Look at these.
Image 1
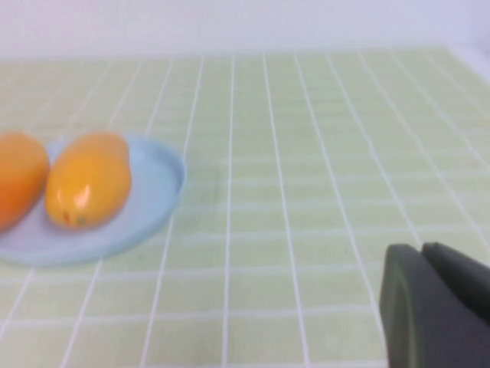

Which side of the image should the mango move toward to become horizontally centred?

Right

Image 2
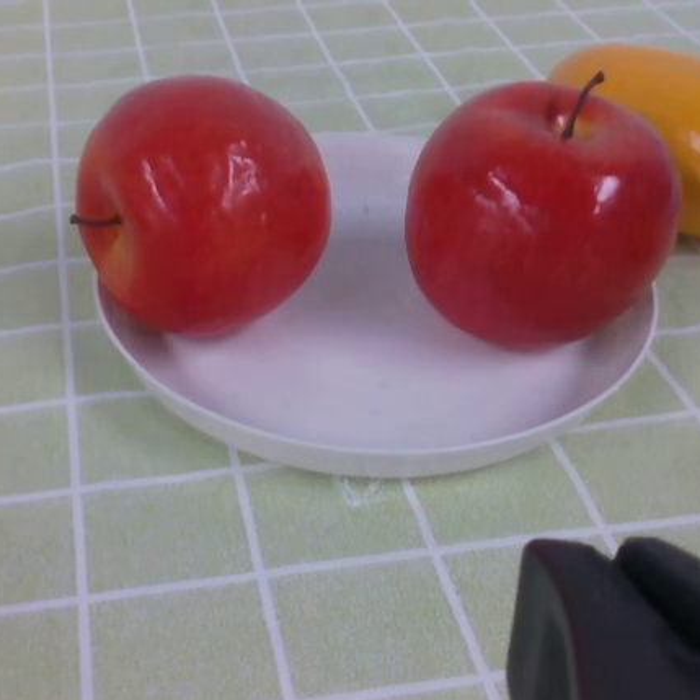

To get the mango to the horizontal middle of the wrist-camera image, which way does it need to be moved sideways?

Left

